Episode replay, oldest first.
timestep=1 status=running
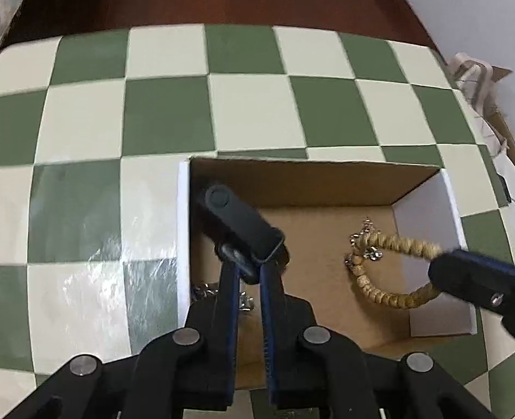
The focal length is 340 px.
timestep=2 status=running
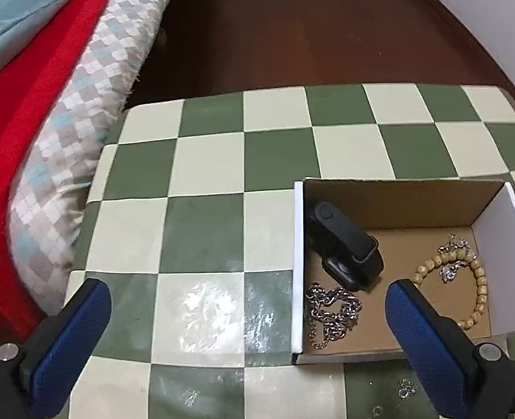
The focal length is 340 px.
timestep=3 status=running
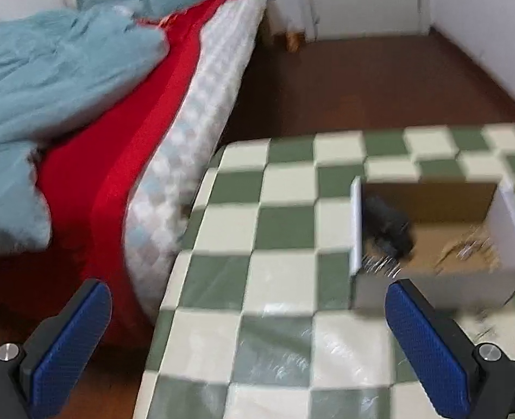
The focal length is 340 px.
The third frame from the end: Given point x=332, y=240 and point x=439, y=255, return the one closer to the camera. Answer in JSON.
{"estimate": "point x=439, y=255"}
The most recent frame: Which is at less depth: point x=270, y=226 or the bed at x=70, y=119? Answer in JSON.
{"estimate": "point x=270, y=226"}
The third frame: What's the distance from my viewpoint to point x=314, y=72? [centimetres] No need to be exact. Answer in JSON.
{"estimate_cm": 174}
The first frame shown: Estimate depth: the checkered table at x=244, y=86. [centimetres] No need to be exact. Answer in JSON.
{"estimate_cm": 28}
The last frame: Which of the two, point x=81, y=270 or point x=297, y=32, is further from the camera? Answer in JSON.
{"estimate": "point x=297, y=32"}
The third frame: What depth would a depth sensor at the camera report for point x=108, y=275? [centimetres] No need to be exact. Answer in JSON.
{"estimate_cm": 45}
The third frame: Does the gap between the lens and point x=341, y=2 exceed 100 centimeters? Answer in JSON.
{"estimate": true}
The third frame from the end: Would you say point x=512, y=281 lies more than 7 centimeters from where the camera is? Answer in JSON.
{"estimate": true}
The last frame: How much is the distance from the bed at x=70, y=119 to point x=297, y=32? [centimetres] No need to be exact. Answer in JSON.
{"estimate_cm": 198}
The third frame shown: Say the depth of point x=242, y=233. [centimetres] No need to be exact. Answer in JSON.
{"estimate_cm": 42}
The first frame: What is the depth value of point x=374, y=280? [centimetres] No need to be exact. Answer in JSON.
{"estimate_cm": 25}
